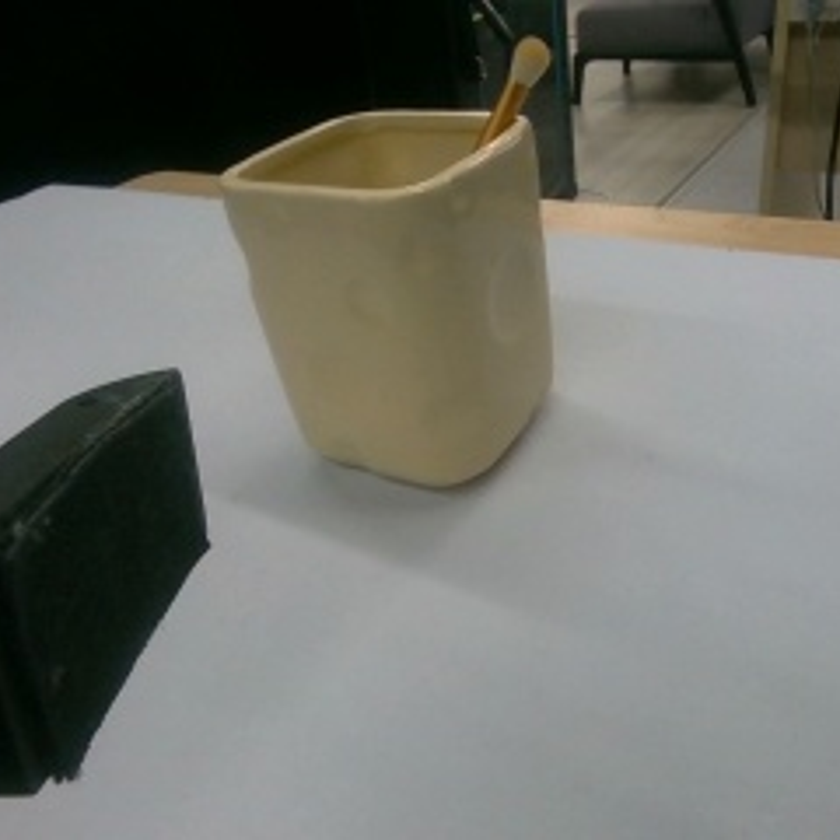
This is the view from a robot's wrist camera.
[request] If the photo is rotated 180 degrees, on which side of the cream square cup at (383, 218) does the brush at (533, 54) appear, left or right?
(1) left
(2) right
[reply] (1) left
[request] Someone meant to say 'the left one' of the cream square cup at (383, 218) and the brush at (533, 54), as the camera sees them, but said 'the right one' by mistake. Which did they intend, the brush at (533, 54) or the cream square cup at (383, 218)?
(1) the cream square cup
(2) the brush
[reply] (1) the cream square cup
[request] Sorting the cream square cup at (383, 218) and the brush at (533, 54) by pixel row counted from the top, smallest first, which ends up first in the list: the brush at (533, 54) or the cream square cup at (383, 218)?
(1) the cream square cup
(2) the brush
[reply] (2) the brush
